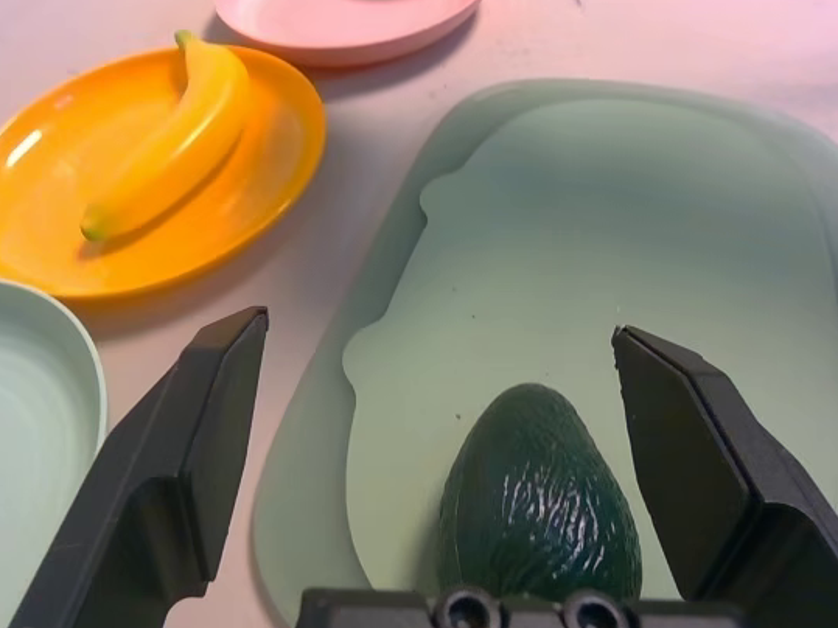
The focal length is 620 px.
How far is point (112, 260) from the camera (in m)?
0.300
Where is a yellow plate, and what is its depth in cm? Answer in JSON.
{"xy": [22, 201], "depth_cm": 32.8}
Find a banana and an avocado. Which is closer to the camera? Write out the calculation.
Banana: at (174, 159), depth ~ 31.0 cm
Avocado: at (537, 524), depth ~ 14.8 cm
Depths: 14.8 < 31.0
Answer: avocado
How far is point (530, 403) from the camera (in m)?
0.186
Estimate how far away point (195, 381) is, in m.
0.094
